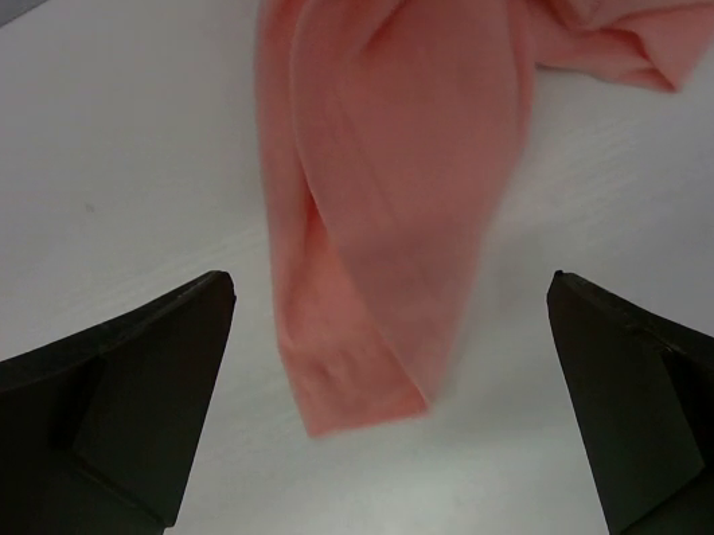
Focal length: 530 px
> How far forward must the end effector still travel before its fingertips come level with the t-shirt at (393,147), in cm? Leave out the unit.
7.4
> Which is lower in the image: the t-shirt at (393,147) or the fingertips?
the fingertips
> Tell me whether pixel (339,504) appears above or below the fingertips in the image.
below
